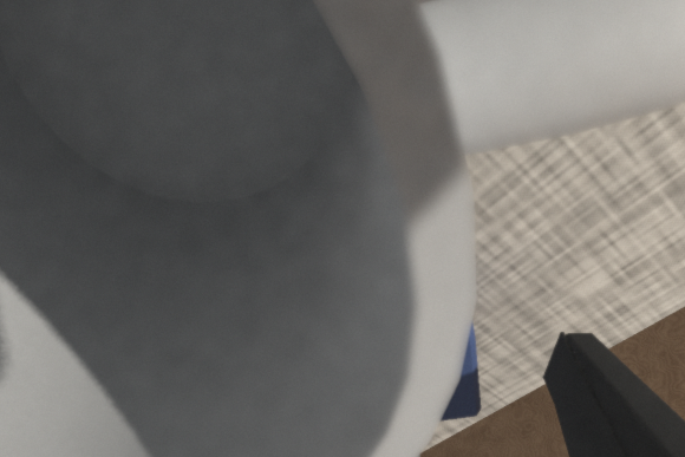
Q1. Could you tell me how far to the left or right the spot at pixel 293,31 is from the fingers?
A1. 10 millimeters to the left

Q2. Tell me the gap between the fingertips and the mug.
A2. ~39 millimeters

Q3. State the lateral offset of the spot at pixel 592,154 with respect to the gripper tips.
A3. 54 millimeters to the right

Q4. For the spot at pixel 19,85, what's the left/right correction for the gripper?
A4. 63 millimeters to the left

